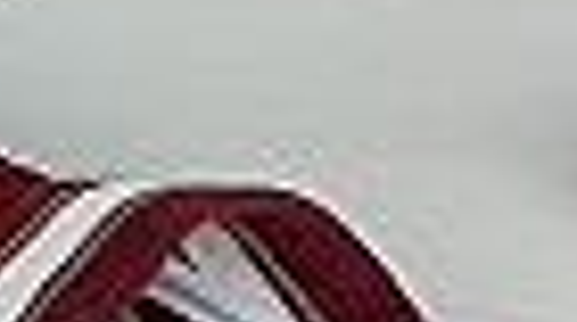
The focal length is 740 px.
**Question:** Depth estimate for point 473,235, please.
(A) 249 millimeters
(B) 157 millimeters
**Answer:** (A)

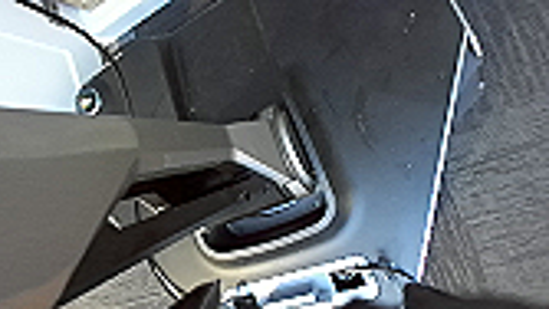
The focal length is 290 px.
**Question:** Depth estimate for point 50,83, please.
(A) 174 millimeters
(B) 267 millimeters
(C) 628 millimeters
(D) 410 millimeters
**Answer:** (C)

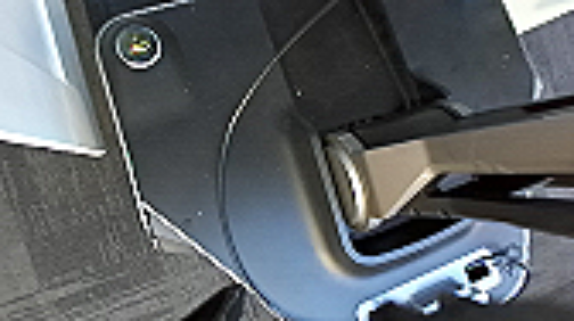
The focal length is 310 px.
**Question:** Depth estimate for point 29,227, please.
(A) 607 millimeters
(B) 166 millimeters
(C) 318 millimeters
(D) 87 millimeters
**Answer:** (A)

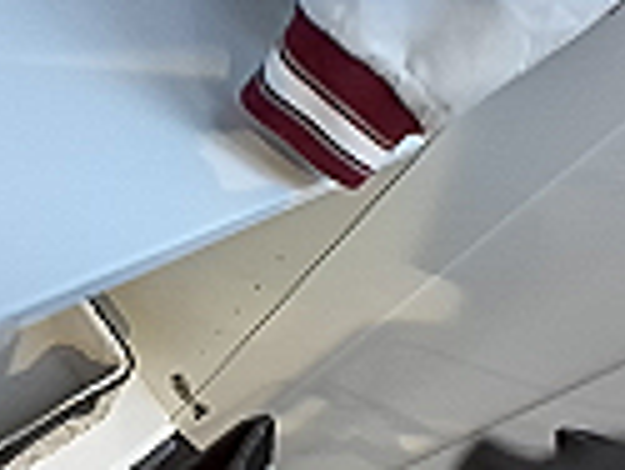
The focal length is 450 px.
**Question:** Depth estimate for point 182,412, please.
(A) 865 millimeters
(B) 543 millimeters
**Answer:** (A)

